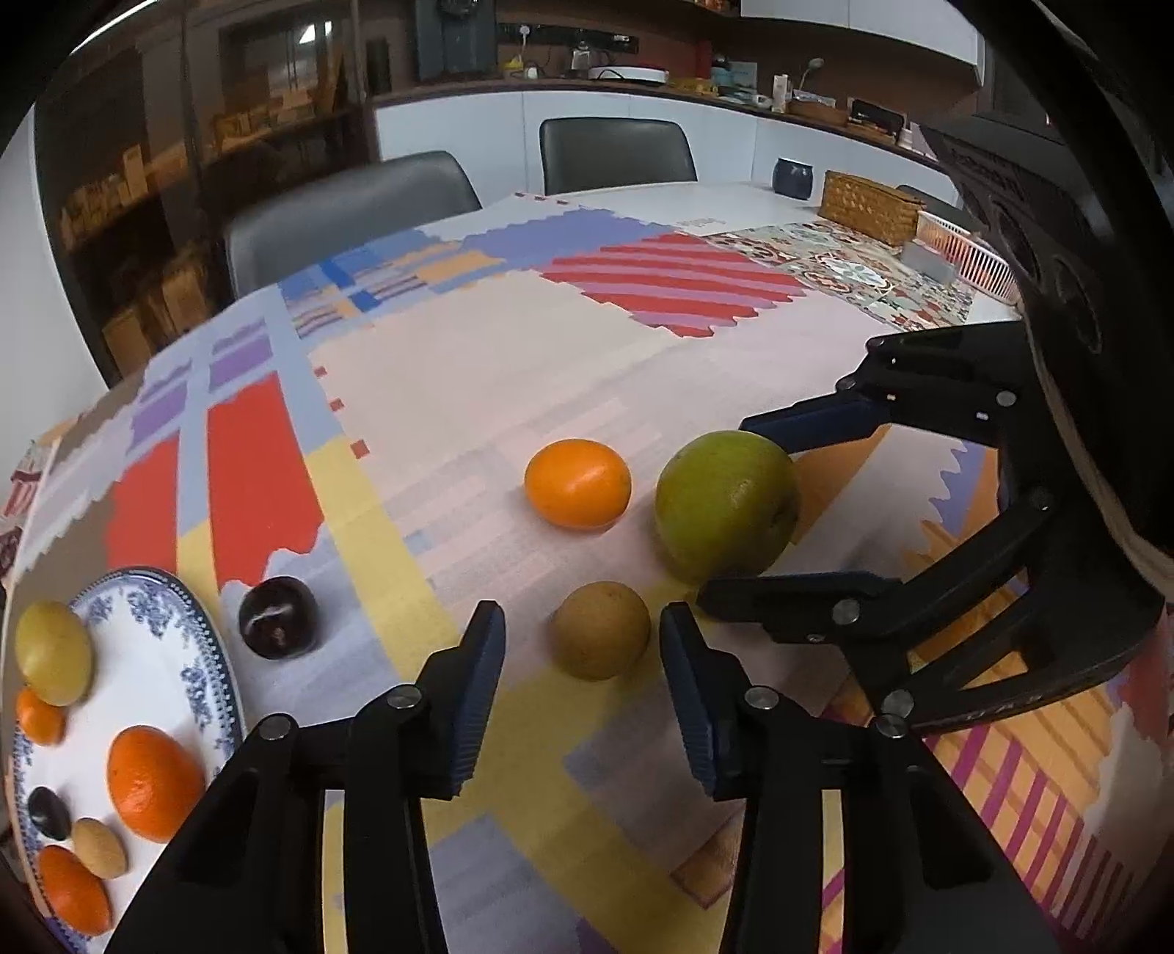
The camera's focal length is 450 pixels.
Where would you grab the wicker basket at x=878, y=210, its right or left side, to pull it in toward the middle of the image?
Answer:
Left.
Which of the small round brown fruit at x=601, y=627 or the orange at x=577, y=481 leaves more empty space between itself and the bottom of the image?
Answer:
The orange.
Does the wicker basket at x=878, y=210 come before or after the image centre in a right-to-left scan?
Answer:
Before.
